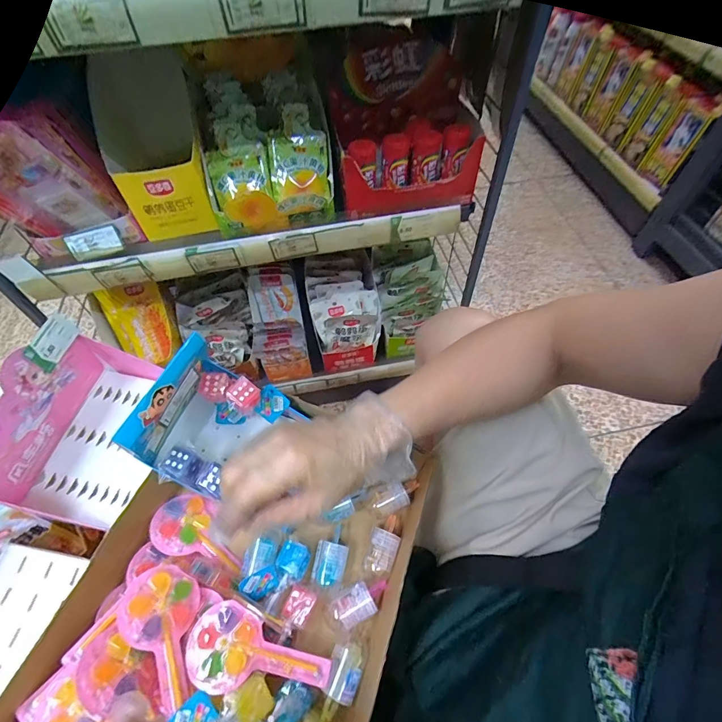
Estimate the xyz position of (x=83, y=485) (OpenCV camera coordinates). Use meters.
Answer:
(-0.361, 0.162, 0.493)

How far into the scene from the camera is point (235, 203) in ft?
1.52

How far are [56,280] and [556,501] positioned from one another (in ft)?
2.10

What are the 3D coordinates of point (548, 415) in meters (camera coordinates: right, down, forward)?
(0.194, 0.057, 0.392)

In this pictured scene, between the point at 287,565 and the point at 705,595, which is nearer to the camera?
the point at 705,595

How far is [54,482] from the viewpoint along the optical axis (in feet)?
1.60

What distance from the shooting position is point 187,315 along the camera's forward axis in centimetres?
67.5

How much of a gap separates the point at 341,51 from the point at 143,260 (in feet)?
1.13

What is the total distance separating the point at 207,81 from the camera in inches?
18.21

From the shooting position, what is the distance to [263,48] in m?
0.45

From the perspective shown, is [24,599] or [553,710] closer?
[553,710]

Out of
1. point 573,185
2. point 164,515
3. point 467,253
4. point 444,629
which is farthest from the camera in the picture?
point 573,185

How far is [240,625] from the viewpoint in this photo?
35.9cm

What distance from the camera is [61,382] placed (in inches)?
19.35

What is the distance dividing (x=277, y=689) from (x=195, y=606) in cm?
11.0

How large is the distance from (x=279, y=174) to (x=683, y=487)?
0.51 meters

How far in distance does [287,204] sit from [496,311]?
742mm

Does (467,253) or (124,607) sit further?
(467,253)

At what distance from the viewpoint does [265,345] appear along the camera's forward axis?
0.61 metres

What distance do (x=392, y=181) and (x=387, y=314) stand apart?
23.5cm

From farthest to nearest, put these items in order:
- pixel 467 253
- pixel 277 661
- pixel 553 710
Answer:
pixel 467 253 → pixel 277 661 → pixel 553 710

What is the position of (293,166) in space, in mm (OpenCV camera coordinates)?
(-88, -253, 494)

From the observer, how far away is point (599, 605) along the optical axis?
0.864ft
